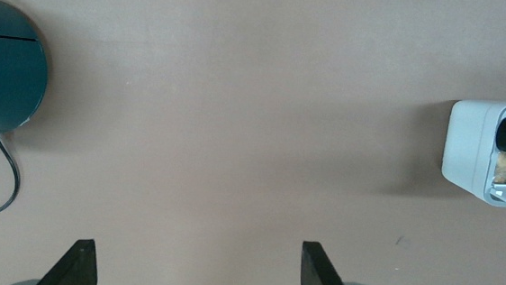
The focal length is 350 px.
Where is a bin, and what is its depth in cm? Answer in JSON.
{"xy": [472, 150], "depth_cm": 52.3}
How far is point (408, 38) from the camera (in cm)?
57.8
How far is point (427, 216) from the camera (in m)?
0.636
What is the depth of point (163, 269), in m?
0.671
